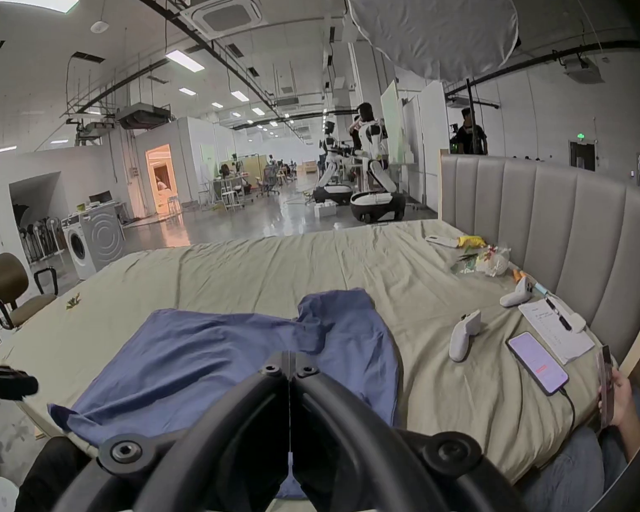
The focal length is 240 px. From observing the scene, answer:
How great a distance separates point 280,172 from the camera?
6890 mm

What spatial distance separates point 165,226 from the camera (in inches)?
188.17

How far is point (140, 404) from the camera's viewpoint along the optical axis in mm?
290

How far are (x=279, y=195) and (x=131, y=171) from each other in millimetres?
5152

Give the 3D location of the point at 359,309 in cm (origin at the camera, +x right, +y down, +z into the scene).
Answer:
(9.8, 13.0, 56.6)

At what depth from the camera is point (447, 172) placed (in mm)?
1041

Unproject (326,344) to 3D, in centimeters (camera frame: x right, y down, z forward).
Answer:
(1.7, 18.2, 46.9)

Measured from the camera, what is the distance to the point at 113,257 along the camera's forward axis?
211.8cm

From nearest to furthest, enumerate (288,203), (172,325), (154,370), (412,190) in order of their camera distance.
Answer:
(154,370)
(172,325)
(412,190)
(288,203)

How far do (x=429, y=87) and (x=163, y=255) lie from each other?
11.205ft

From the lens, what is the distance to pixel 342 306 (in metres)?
0.573

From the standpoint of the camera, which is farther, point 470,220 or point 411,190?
point 411,190

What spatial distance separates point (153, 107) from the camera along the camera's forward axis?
191.47 inches

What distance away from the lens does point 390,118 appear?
3.770m

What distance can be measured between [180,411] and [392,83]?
4723mm

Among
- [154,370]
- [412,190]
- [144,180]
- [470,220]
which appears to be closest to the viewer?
[154,370]

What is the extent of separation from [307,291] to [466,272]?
0.502 metres

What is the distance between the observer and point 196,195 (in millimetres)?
6554

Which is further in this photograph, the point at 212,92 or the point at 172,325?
the point at 212,92

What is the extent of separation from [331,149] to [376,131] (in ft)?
3.554

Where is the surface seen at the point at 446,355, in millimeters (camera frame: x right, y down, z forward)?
(251, 191, 397)

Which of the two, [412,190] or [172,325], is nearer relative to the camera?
[172,325]

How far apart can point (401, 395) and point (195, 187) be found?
25.255ft
